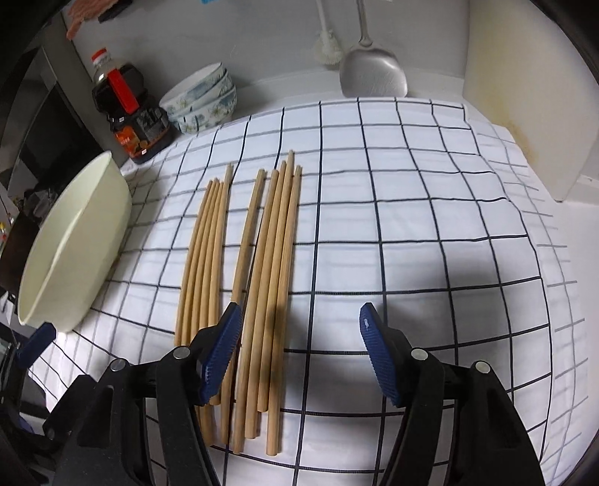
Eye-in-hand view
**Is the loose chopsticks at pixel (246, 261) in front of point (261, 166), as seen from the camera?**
Yes

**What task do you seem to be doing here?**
Picking up or gathering chopsticks

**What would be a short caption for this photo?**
Wooden sticks on a checked cloth

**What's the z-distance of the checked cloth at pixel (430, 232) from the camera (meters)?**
0.154m from the camera.

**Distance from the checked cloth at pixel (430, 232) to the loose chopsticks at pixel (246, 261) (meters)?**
Approximately 0.142m.

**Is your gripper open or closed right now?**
The gripper is open, with a gap between its blue-tipped fingers.

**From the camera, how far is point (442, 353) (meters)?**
Estimated at 0.113m.

